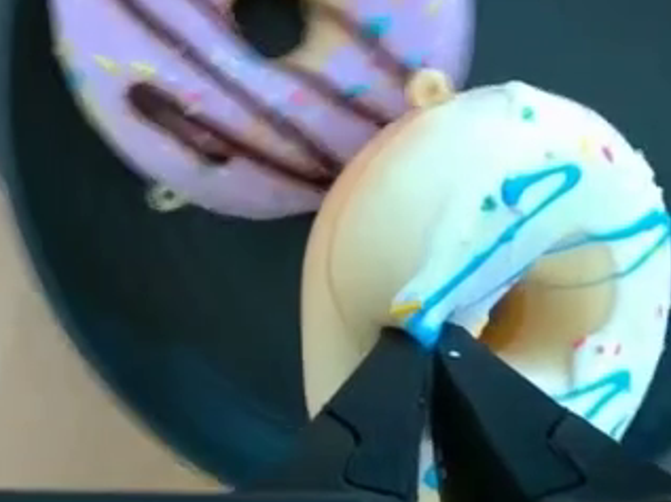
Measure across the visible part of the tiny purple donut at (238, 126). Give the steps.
True size ≈ 8.9 cm
Edges: (56, 34), (470, 34)
Apparent size = 470 − 56 = 414 px
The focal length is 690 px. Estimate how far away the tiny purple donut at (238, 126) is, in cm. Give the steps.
Depth = focal length × true size / apparent size = 690 × 8.9 / 414 = 14.8 cm
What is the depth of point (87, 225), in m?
0.17
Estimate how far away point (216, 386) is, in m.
0.18
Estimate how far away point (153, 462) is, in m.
0.18
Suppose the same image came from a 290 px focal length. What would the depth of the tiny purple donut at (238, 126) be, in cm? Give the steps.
Depth = focal length × true size / apparent size = 290 × 8.9 / 414 = 6.2 cm
